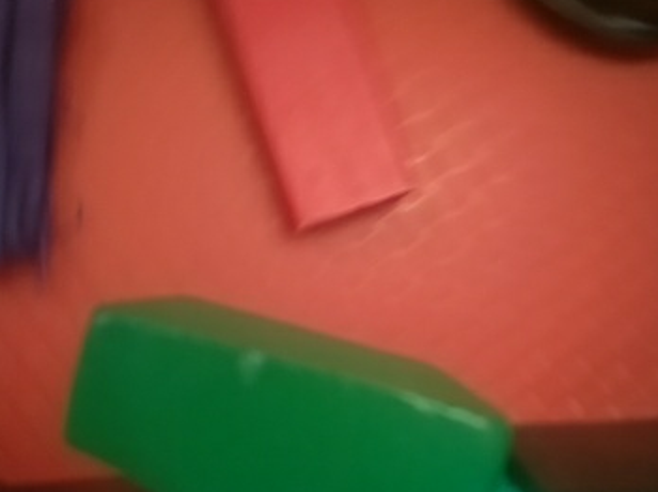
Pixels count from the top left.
Camera distance of the spot at <489, 175>?
[A] 0.33 m [B] 0.16 m
Answer:
B
What's the camera depth reading for the spot at <583, 378>?
[A] 0.16 m [B] 0.27 m [C] 0.09 m [D] 0.47 m
Answer:
A
Tell me how far it is between the spot at <489, 175> and the spot at <31, 447>.
[A] 0.03 m [B] 0.26 m [C] 0.13 m [D] 0.07 m
Answer:
C
For this image, determine the depth of the spot at <380, 331>.
[A] 0.09 m [B] 0.15 m [C] 0.26 m
Answer:
B
